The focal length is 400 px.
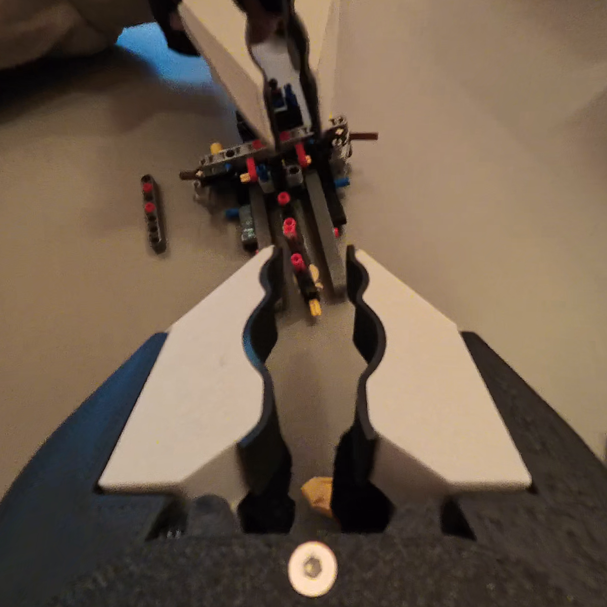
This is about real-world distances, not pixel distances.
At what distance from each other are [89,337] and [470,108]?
0.264 metres

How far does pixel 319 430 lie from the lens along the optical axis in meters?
0.178

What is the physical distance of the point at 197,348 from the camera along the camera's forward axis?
92mm

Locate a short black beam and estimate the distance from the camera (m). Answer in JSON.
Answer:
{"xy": [153, 214], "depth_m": 0.234}

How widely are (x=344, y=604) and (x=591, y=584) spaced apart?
32mm

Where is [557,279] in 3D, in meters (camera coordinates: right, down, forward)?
(0.126, -0.012, 0.192)

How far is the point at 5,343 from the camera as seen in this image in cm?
21.9

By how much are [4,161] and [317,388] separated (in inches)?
10.67

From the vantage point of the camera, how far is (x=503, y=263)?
0.200m

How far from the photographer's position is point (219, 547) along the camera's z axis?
0.053 metres

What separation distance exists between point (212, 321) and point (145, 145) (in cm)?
22.3

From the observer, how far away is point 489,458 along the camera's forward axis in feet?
0.217

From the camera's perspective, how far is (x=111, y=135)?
11.07 inches

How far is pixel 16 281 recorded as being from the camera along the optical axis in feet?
0.775

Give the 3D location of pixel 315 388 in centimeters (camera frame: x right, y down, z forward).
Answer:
(0.6, 3.9, 18.6)
